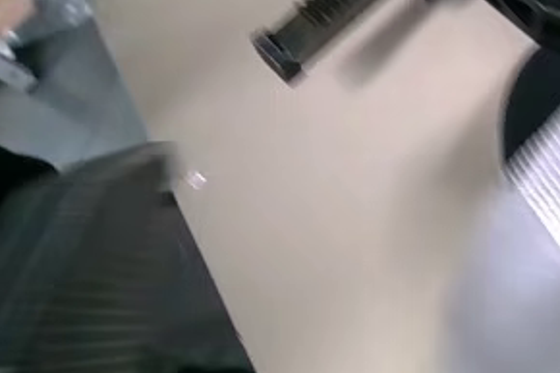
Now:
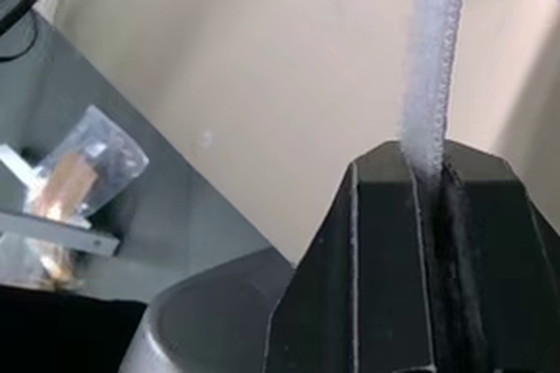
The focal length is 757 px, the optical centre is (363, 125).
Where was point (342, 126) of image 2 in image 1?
[315, 241]
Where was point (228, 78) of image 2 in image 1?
[229, 137]
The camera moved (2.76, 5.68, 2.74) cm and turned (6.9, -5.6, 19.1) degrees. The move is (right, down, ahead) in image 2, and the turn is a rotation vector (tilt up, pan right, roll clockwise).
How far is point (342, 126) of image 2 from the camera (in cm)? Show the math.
Same point in image 1: (315, 241)
Lens distortion: small
Without the rotation = (315, 241) rotated by (-6.9, 5.6, -19.1) degrees = (445, 332)
Disparity in y = 332 - 126 = 206 px
Pixels from centre = 332 - 125 = 207 px
Depth = (focal length × move down - pixels from centre × move ahead) / disparity = (757 × 5.68 - 207 × 2.74) / 206 = (4299.76 - 567.18) / 206 = 3732.58 / 206 = 18.1 cm
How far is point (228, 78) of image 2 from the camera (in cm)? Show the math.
Same point in image 1: (229, 137)
Lens distortion: small
Without the rotation = (229, 137) rotated by (-6.9, 5.6, -19.1) degrees = (328, 258)
Disparity in y = 258 - 78 = 180 px
Pixels from centre = 258 - 125 = 133 px
Depth = (focal length × move down - pixels from centre × move ahead) / disparity = (757 × 5.68 - 133 × 2.74) / 180 = (4299.76 - 364.42) / 180 = 3935.34 / 180 = 21.9 cm
